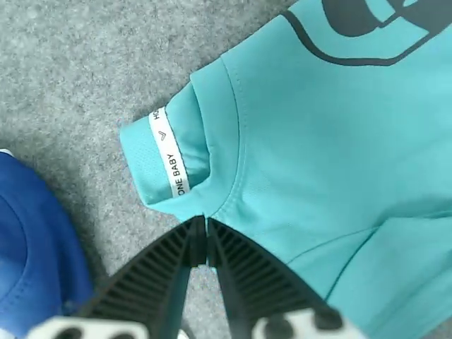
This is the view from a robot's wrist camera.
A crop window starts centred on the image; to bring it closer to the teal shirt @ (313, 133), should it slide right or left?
right
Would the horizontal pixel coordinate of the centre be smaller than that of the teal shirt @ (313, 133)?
yes
